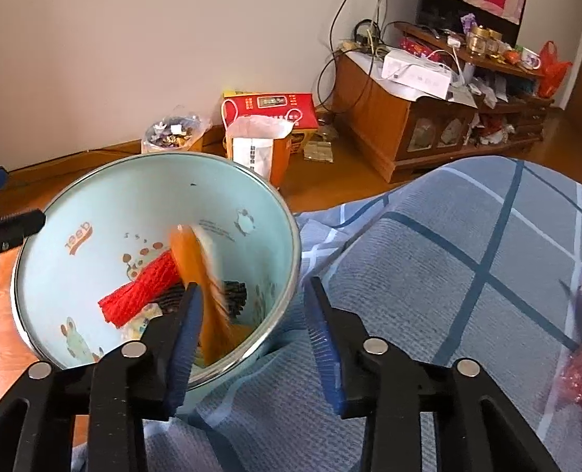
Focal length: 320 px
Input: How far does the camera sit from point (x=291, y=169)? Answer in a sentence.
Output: The camera's distance to point (x=291, y=169) comes out to 49.0 in.
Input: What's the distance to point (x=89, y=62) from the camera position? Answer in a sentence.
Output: Measured from the camera, point (x=89, y=62) is 34.5 in away.
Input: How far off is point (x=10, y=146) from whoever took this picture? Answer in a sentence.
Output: In this image, the depth of point (x=10, y=146) is roughly 36.3 in.
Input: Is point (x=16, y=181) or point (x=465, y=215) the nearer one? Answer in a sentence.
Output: Between point (x=465, y=215) and point (x=16, y=181), the nearer to the camera turns out to be point (x=465, y=215).
